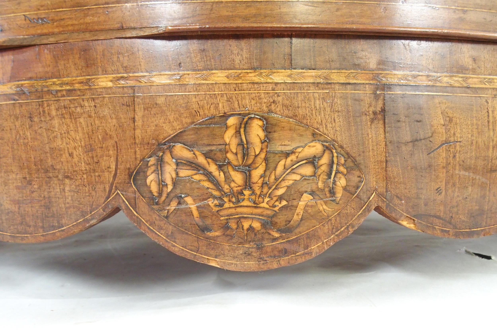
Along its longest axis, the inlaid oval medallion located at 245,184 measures 6.7 inches.
